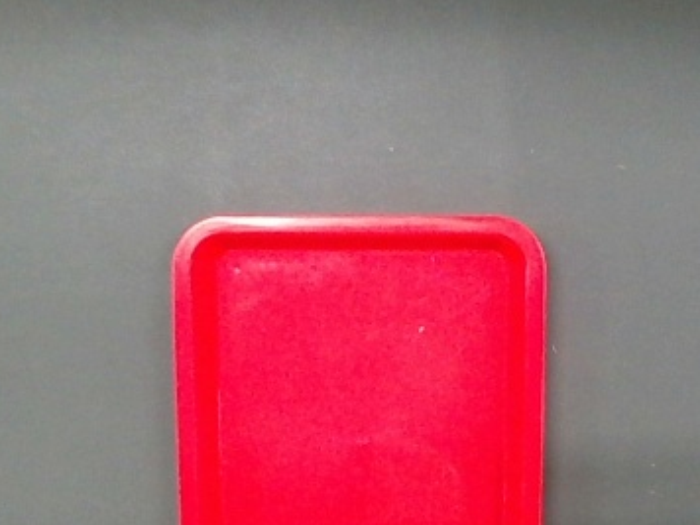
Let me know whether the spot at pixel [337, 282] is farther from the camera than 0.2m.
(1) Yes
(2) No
1
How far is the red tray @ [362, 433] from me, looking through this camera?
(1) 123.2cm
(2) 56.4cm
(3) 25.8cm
2
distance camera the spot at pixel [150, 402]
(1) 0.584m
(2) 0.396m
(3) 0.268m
1
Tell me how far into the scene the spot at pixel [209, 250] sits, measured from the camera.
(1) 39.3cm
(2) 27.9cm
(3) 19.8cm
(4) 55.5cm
4
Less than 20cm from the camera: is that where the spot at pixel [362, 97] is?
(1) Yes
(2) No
2
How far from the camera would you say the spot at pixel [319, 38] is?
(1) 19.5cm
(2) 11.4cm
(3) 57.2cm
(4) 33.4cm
3
